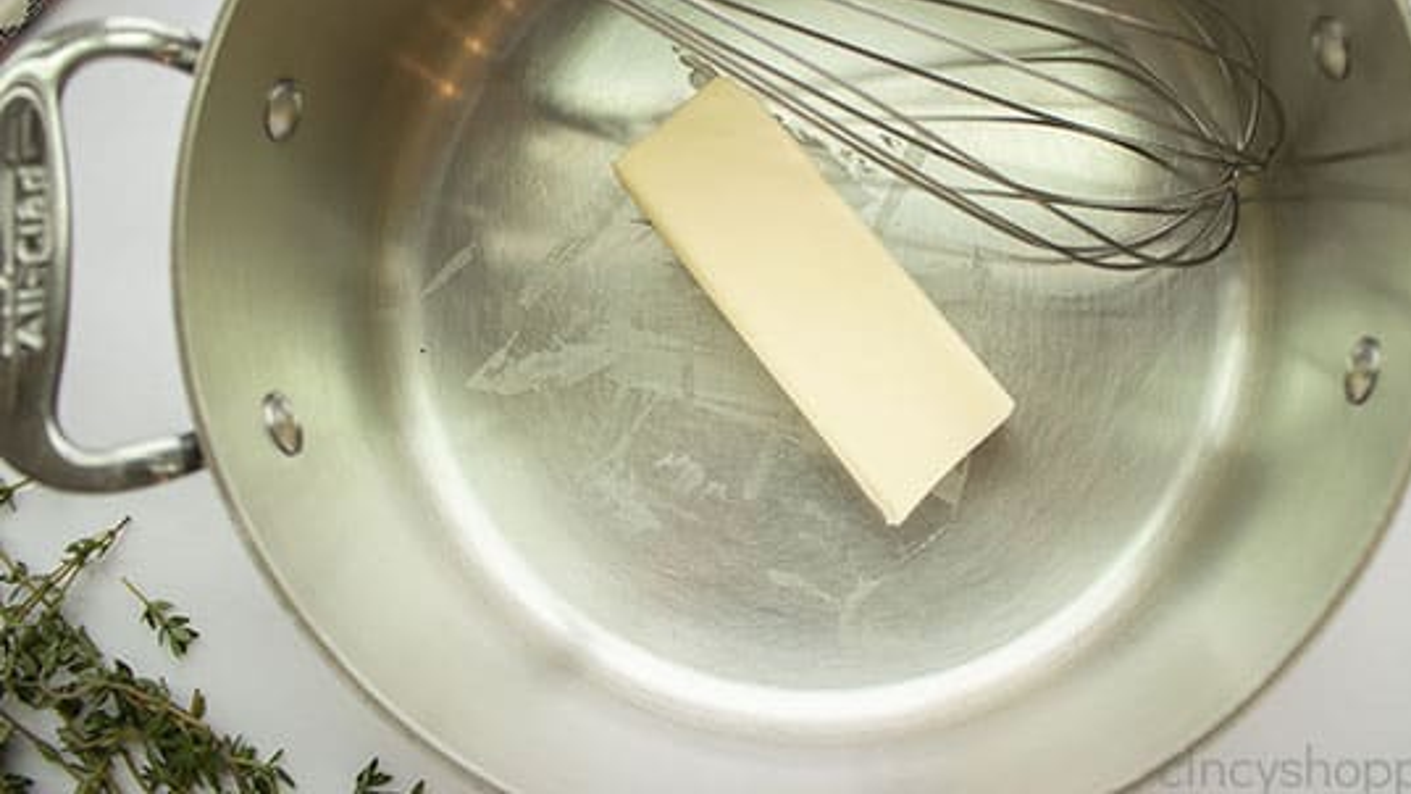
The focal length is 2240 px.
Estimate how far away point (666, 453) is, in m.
0.611
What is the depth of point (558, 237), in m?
0.625
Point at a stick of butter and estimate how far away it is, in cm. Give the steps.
Position in the image: (815, 293)
Edges: (668, 119), (952, 466)
Span in the image = sqrt((952 - 668)**2 + (466 - 119)**2) = 448 px
Real span ~ 11.9 cm
Depth = focal length * real span / span in the image = 2240 * 11.9 / 448 = 59.5 cm
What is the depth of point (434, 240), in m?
0.633
